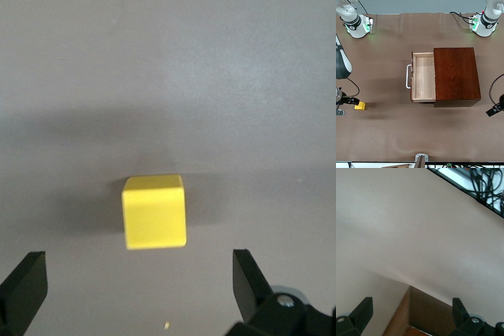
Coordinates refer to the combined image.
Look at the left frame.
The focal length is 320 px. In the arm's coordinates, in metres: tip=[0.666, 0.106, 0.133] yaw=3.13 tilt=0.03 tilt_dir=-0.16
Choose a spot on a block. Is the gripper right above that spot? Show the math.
Block: pixel (155, 211)
Spot straight below the gripper: (149, 203)
Gap right in the picture ≈ 0.005 m
Gap up in the picture ≈ -0.007 m
Picture right, in the arm's axes = (cos(yaw), sin(yaw)) = (cos(3.13), sin(3.13)) = (-1.000, 0.012)
Picture up, in the arm's axes = (-sin(yaw), cos(yaw)) = (-0.012, -1.000)
Move = gap right × picture right + gap up × picture up = 0.005 × (-1.000, 0.012) + (-0.007) × (-0.012, -1.000) = (-0.005, 0.007) m
New position = tip + move = (0.666, 0.106) + (-0.005, 0.007) = (0.661, 0.113) m
Length of the move = √((-0.005)² + 0.007²) = 0.009 m
Lined up (within 0.02 m)? 0.009 < 0.02, so yes
